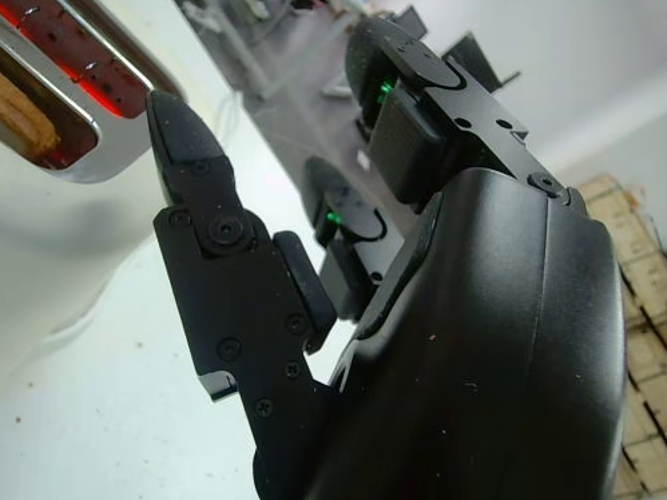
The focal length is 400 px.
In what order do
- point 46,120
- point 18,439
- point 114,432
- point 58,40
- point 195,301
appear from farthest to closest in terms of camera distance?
point 114,432, point 18,439, point 58,40, point 46,120, point 195,301

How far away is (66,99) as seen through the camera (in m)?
0.135

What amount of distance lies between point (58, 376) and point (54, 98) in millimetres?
176

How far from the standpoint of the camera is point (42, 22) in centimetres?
15.8

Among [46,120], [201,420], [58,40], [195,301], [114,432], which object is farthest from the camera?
[201,420]

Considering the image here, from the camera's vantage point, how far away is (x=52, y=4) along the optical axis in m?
0.158

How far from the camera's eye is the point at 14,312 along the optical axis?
0.135 m

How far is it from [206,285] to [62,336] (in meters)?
0.228

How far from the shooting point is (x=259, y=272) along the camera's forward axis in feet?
0.259

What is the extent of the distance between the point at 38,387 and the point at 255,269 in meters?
0.222

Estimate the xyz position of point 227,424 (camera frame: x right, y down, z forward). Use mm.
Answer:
(-82, 135, 309)

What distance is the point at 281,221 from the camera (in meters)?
0.516

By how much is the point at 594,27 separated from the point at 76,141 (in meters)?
4.604

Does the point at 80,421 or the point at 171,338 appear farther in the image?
the point at 171,338

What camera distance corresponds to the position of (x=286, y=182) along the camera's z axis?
56.9 centimetres

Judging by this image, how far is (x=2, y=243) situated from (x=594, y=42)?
4639 mm

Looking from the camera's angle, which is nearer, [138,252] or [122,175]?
[122,175]

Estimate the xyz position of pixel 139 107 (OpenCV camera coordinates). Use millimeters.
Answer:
(-82, -60, 174)

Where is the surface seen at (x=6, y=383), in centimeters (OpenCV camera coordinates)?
(-17.6, 7.1, 21.4)

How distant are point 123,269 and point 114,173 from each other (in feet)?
0.652

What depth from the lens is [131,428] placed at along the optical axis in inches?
9.92

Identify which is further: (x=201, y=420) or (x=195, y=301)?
(x=201, y=420)

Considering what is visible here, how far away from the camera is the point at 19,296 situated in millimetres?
127
